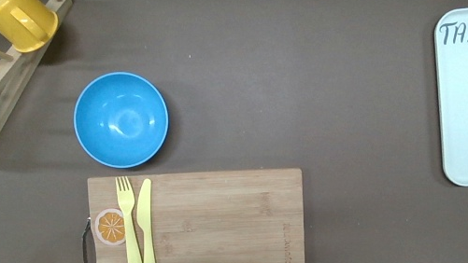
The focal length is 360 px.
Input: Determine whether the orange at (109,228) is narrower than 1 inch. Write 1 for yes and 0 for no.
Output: 0
